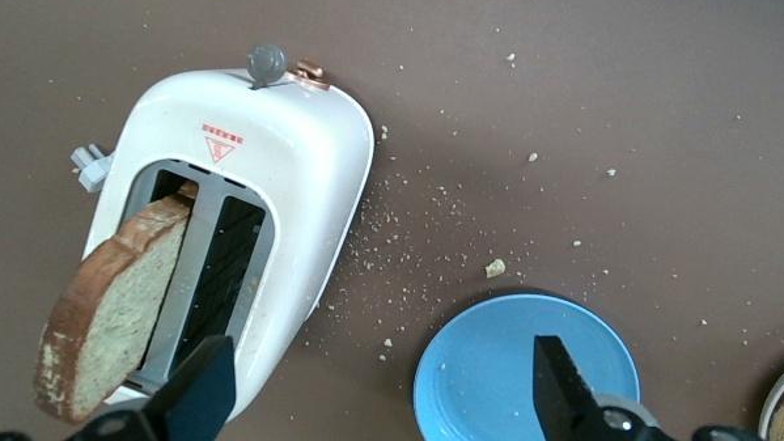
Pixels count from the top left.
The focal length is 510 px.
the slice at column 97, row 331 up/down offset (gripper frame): Down 2.9 cm
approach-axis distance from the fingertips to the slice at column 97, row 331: 7.5 cm
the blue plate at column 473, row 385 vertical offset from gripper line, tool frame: Down 17.7 cm
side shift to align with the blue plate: Right 6.1 cm
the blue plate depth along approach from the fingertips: 28.9 cm
